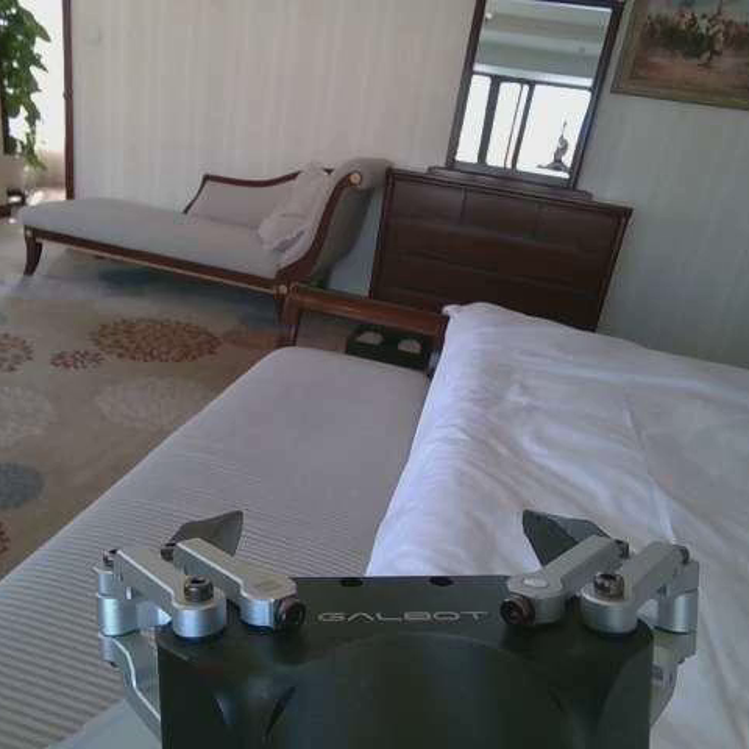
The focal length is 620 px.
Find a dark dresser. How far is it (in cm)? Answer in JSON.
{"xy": [529, 250], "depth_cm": 297.8}
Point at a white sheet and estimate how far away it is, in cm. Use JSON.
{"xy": [551, 417], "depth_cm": 105.0}
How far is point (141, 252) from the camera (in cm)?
322.1
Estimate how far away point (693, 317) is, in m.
3.333
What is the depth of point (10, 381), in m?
2.207
